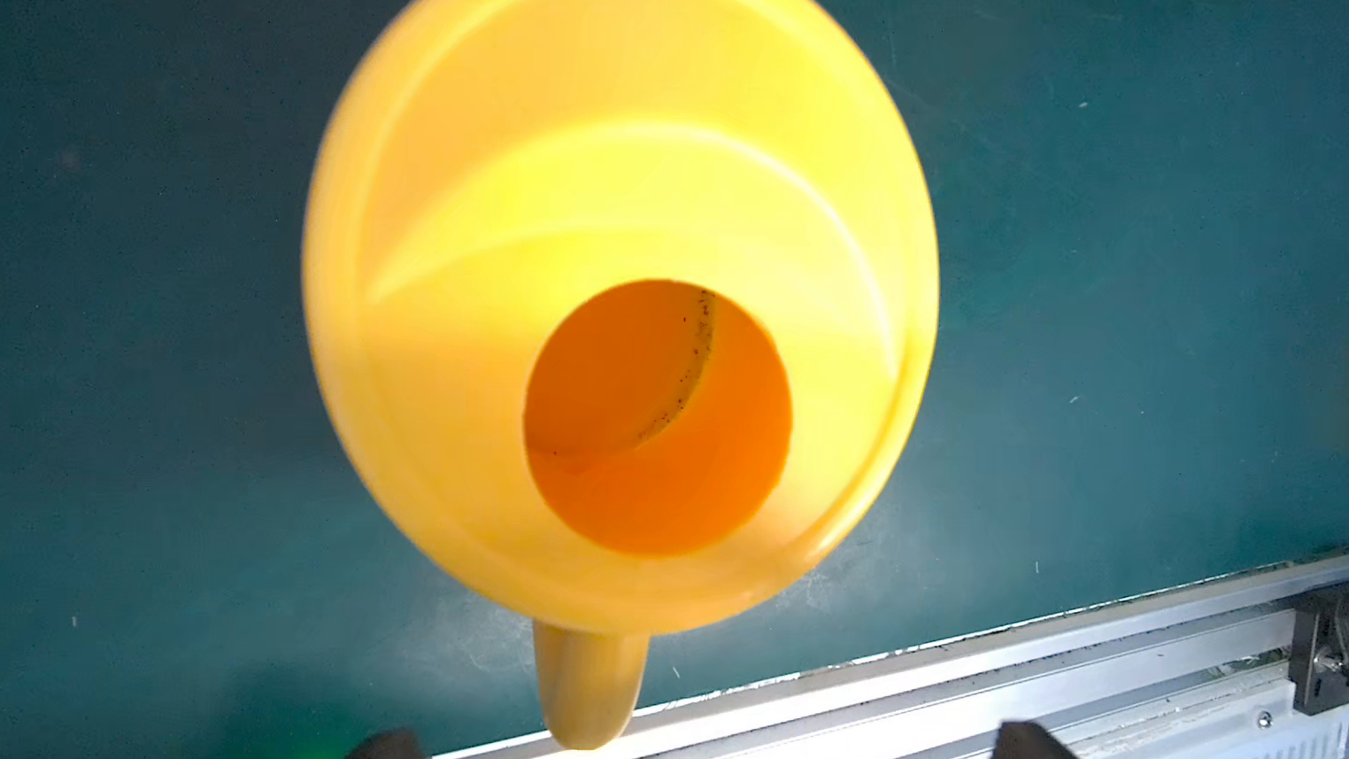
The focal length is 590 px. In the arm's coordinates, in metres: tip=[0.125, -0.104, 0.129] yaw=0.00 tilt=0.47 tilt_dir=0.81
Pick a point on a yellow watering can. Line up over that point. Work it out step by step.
Yellow watering can: at (604, 188)
Spot straight below the gripper: (595, 493)
Error right in the picture ~ -0.017 m
Error up in the picture ~ 0.074 m
Picture right, in the arm's axes = (cos(yaw), sin(yaw)) = (cos(0.00), sin(0.00)) = (1.000, 0.000)
Picture up, in the arm's axes = (-sin(yaw), cos(yaw)) = (0.000, 1.000)
Move = error right * picture right + error up * picture up = -0.017 * (1.000, 0.000) + 0.074 * (0.000, 1.000) = (-0.017, 0.074) m
New position = tip + move = (0.125, -0.104) + (-0.017, 0.074) = (0.108, -0.030) m
Length of the move = sqrt((-0.017)**2 + 0.074**2) = 0.076 m
Lined up before the move (within 0.02 m)? 0.076 >= 0.02, so no
